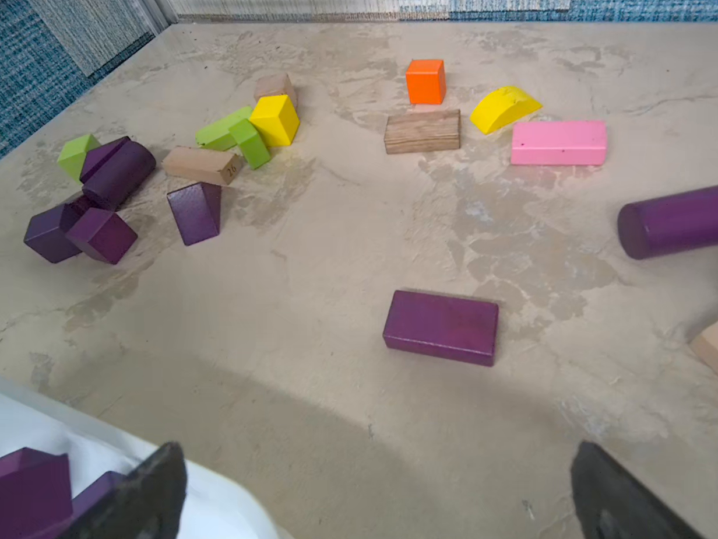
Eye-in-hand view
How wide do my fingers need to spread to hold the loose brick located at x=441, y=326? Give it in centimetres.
3.2 cm

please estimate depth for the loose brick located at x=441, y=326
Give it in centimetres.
21.2 cm

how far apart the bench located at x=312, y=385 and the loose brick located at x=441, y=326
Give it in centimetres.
8.0 cm

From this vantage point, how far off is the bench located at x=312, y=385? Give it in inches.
8.8 in

